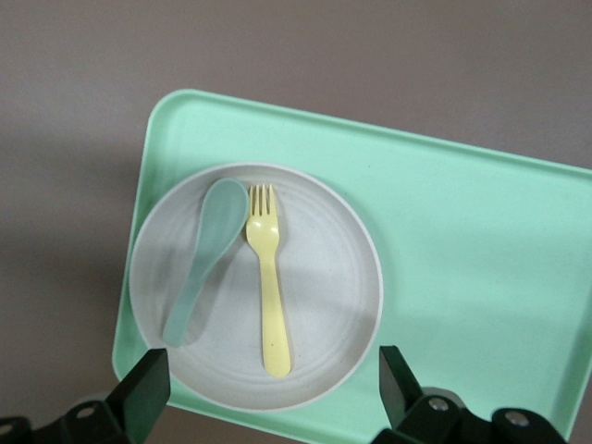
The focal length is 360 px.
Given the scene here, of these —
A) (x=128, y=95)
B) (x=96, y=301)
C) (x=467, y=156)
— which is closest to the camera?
(x=467, y=156)

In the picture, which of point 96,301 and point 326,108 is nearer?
point 326,108

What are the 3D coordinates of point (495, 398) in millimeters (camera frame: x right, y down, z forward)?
(163, 145, 293)

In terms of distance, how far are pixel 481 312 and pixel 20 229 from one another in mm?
408

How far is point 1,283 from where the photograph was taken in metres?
0.330

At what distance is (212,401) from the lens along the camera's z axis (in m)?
0.297

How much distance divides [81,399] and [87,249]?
14.4 cm

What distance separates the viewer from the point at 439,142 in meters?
0.271

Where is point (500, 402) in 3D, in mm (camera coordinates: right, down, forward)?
(167, 148, 293)

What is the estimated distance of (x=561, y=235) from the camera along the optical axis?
0.275 m

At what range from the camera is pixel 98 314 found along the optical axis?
12.73 inches

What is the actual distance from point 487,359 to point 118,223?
33.3 cm

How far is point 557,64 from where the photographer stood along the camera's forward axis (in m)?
0.266

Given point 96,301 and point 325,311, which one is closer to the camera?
point 325,311

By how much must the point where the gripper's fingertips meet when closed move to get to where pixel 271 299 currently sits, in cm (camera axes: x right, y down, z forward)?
(-1.1, 0.2, 13.1)

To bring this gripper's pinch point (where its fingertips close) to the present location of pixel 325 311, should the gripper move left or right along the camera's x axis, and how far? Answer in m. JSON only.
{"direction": "right", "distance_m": 0.033}

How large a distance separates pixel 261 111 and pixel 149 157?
3.95 inches

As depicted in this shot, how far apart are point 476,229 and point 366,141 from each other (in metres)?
0.111

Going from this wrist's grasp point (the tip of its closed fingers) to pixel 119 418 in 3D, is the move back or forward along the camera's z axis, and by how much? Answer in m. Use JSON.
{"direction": "back", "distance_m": 0.053}

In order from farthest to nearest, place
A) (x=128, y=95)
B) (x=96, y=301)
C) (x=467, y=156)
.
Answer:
(x=96, y=301) → (x=128, y=95) → (x=467, y=156)

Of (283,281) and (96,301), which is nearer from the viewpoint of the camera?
(283,281)

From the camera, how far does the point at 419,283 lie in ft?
0.953

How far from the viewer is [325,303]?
0.981 feet

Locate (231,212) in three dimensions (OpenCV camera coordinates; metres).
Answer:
(-0.053, -0.009, 0.284)

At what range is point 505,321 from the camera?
0.286 m

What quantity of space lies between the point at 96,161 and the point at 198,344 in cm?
18.2

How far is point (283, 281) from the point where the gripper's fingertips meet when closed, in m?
0.137
